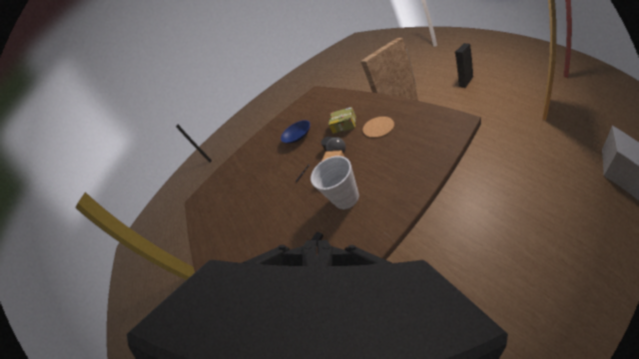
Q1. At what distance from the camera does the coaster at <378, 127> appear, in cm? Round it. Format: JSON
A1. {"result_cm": 61}

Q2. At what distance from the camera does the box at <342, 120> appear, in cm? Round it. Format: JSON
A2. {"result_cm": 65}

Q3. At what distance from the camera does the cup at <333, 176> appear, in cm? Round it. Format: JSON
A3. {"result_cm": 50}

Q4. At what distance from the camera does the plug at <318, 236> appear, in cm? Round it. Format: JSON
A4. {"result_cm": 45}

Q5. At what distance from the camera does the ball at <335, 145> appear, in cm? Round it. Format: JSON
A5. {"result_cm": 57}

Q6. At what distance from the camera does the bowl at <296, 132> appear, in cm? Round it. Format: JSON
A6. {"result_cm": 81}

